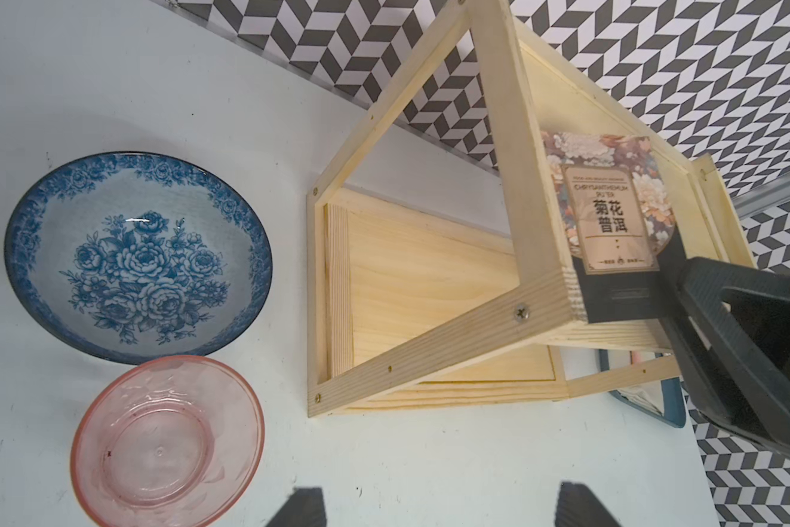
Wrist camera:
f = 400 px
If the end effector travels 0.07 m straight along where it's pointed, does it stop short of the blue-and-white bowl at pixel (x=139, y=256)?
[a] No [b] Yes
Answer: [b] Yes
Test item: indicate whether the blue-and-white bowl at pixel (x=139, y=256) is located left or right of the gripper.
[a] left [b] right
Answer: [a] left
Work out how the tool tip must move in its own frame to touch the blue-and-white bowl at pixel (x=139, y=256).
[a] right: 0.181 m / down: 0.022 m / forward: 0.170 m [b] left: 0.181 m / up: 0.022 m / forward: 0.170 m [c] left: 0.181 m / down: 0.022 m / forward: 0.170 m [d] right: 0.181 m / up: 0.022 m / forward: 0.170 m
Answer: [c] left: 0.181 m / down: 0.022 m / forward: 0.170 m
